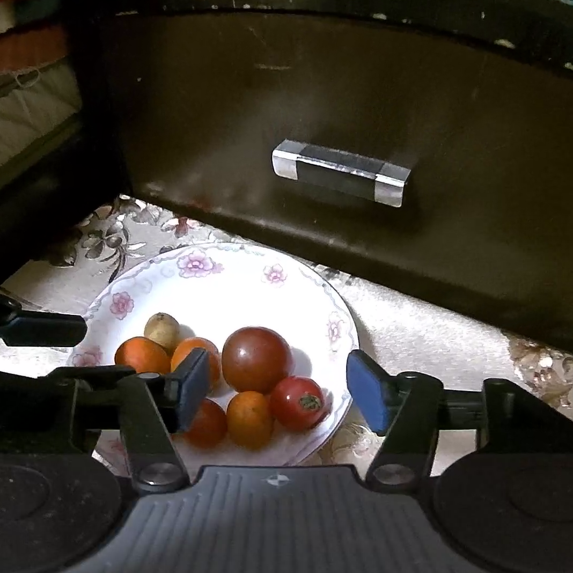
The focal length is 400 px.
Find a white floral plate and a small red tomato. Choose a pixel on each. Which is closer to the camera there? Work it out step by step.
White floral plate: pixel (235, 280), depth ≈ 29.5 cm
Small red tomato: pixel (298, 402), depth ≈ 19.7 cm
Depths: 19.7 < 29.5
Answer: small red tomato
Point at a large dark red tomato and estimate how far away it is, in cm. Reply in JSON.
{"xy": [257, 358], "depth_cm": 21.5}
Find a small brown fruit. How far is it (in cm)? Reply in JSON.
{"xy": [161, 331], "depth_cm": 24.5}
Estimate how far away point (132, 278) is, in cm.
27.7
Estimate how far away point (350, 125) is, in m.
0.238
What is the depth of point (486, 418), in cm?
7.2
